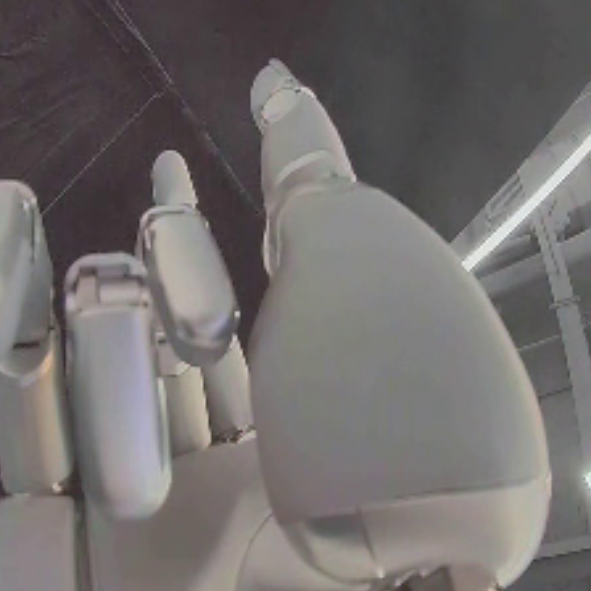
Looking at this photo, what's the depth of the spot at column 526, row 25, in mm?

915 millimetres

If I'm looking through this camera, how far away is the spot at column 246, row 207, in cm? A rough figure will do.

94 centimetres

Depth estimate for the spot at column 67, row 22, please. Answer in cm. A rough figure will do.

62 centimetres

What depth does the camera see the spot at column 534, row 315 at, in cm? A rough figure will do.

235 centimetres

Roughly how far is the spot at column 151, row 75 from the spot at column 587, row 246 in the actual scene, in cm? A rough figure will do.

301 centimetres

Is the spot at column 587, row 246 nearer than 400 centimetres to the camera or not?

Yes

